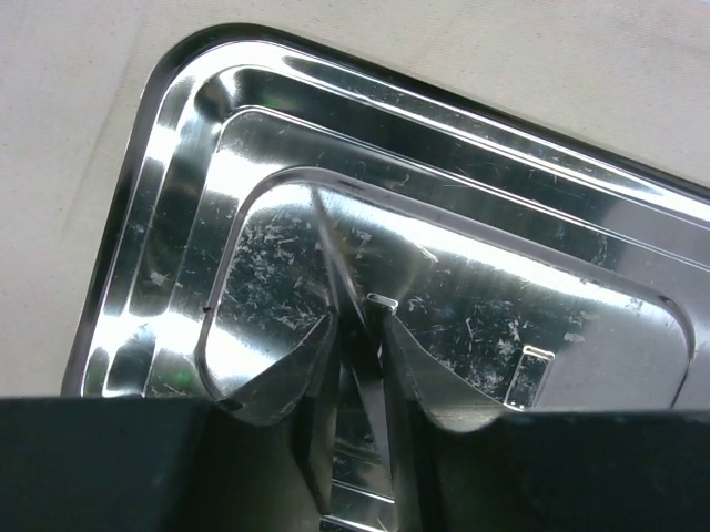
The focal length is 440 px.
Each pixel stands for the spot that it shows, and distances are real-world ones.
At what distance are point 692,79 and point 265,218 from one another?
0.155 meters

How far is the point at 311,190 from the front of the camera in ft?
0.489

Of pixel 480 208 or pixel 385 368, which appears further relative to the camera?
pixel 480 208

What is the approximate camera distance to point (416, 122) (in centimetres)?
14.6

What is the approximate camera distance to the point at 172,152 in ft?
0.478

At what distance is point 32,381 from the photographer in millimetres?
156

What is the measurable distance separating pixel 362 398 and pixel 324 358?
0.153 ft

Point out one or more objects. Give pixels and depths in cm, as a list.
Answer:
- slim silver instrument (341,264): 15.1 cm
- tray (178,166): 14.6 cm

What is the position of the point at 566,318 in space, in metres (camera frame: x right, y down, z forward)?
(0.072, 0.016, 0.155)

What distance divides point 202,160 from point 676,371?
0.185 meters

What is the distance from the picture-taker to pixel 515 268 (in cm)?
15.3

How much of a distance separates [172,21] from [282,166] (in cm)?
5.9

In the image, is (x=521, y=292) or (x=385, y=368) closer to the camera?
(x=385, y=368)

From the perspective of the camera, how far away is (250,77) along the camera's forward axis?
0.471 feet

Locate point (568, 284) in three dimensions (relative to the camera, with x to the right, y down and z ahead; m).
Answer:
(0.072, 0.004, 0.154)

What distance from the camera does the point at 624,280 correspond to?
0.505 feet

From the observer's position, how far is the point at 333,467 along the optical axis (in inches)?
6.10
